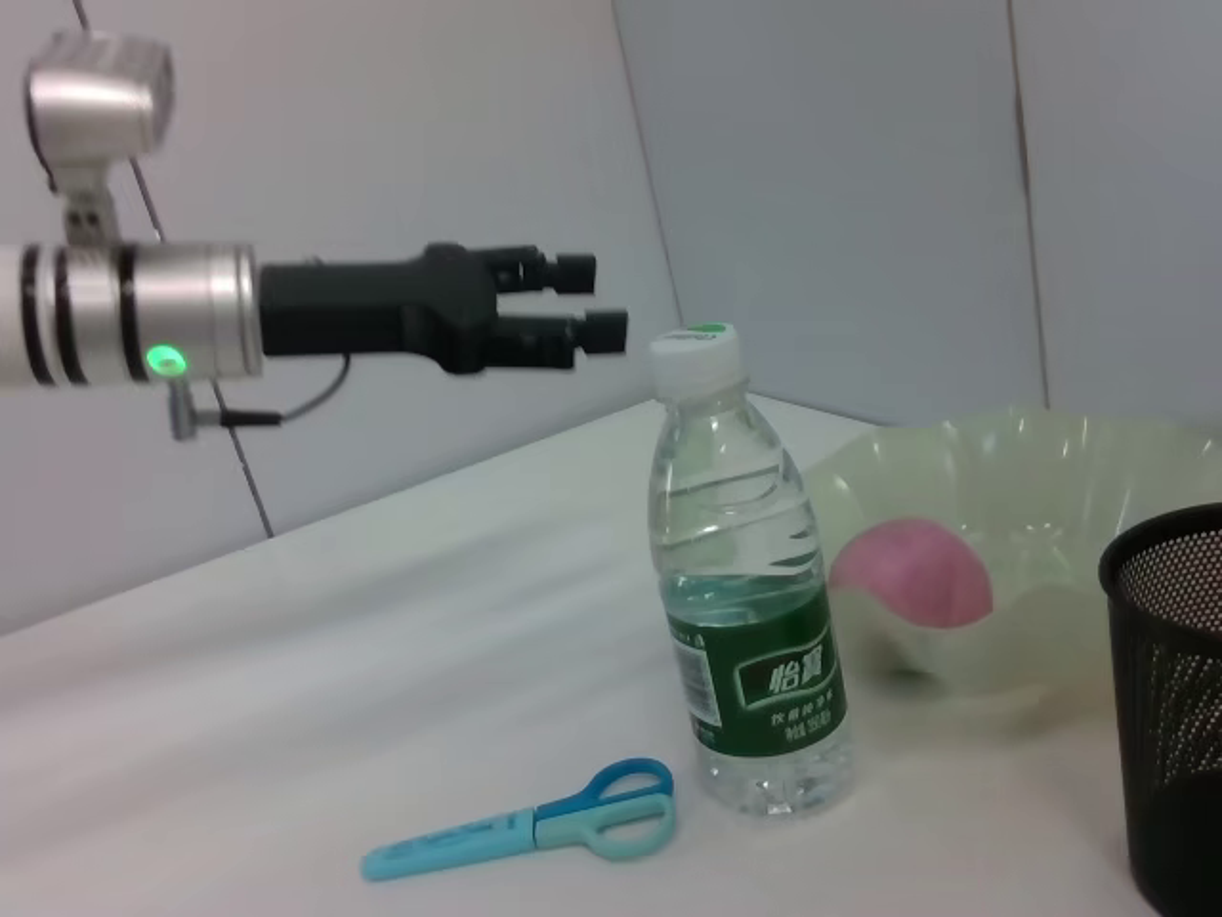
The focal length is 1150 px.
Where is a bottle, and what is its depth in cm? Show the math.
Location: (749, 612)
Opposite edges: (692, 329), (789, 814)
Apparent span = sqrt((789 - 692)^2 + (814 - 329)^2) = 495 px
True span ≈ 17.8 cm
Depth = focal length * true span / apparent span = 1150 * 17.8 / 495 = 41.4 cm
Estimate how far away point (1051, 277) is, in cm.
60.7
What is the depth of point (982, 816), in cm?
39.8
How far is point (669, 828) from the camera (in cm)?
42.2
